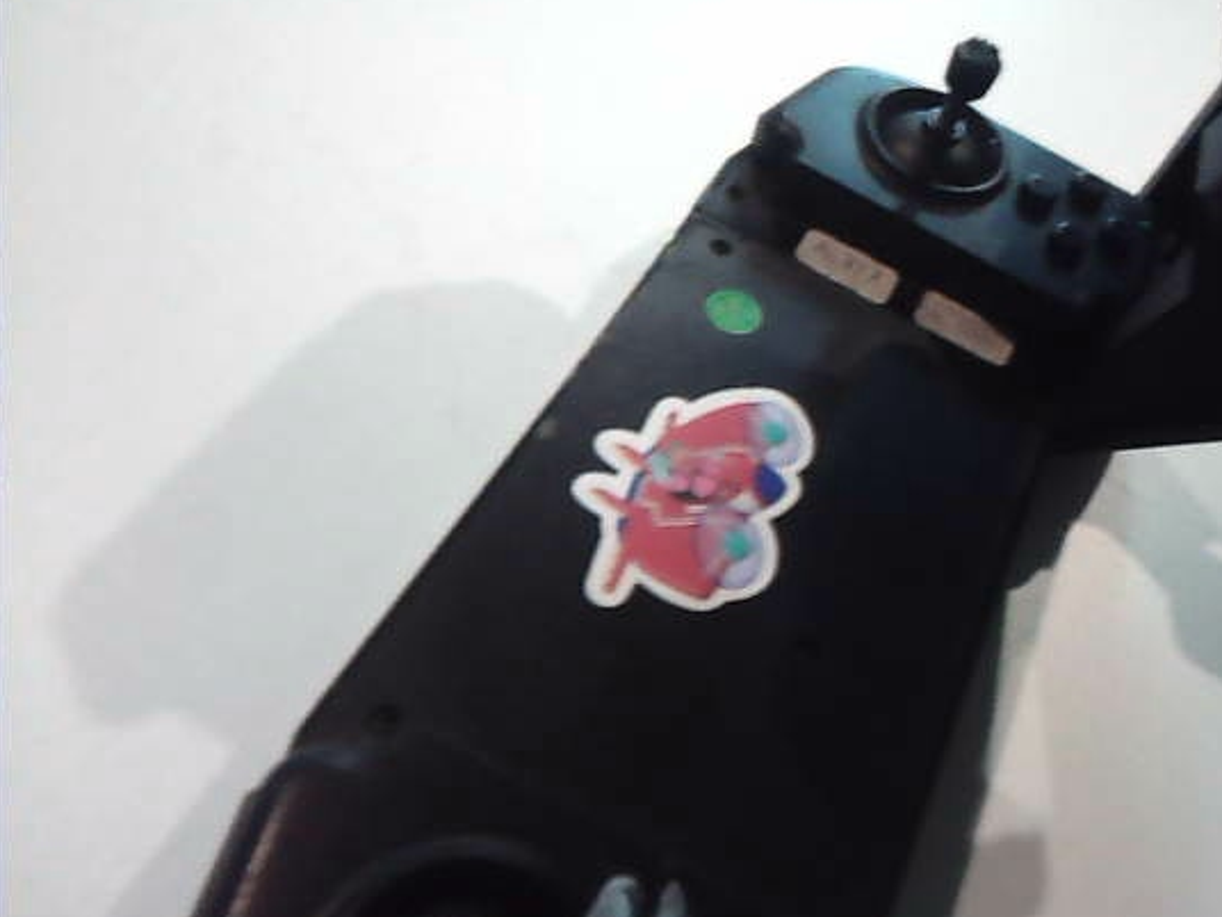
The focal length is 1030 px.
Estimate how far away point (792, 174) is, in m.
0.20
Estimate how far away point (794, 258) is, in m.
0.19
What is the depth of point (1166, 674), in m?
0.21
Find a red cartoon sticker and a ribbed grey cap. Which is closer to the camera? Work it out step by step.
Red cartoon sticker: pixel (694, 502), depth ≈ 16.1 cm
Ribbed grey cap: pixel (972, 67), depth ≈ 18.6 cm
Compare the depths: 16.1 < 18.6
Closer: red cartoon sticker
